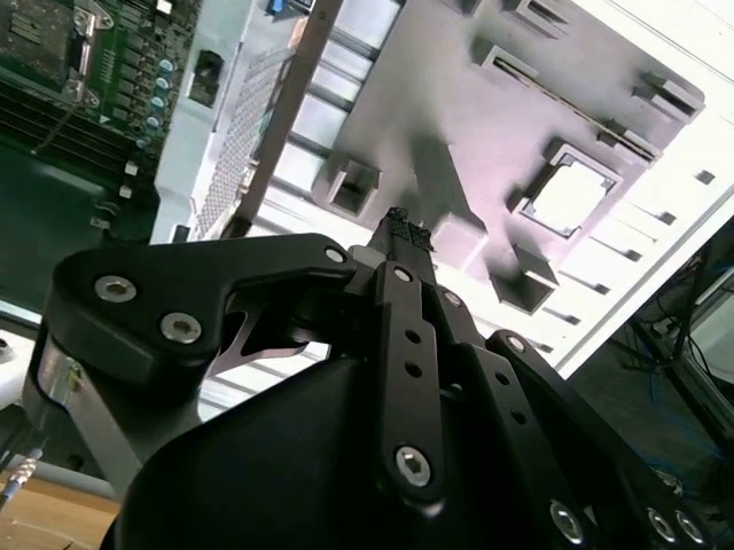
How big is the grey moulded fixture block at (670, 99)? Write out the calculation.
Physical span ≈ 4.2 cm
Endpoints: (637, 86), (699, 110)
Span in pixels = √((699 - 637)² + (110 - 86)²) = 66 px
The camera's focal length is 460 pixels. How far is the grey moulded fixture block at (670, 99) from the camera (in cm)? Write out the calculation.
Depth = focal length × physical span / span in pixels = 460 × 4.2 / 66 = 29.3 cm
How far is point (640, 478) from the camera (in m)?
0.085
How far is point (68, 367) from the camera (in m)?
0.073
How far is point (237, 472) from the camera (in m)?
0.058
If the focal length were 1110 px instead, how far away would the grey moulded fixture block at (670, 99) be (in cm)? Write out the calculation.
Depth = focal length × physical span / span in pixels = 1110 × 4.2 / 66 = 70.6 cm
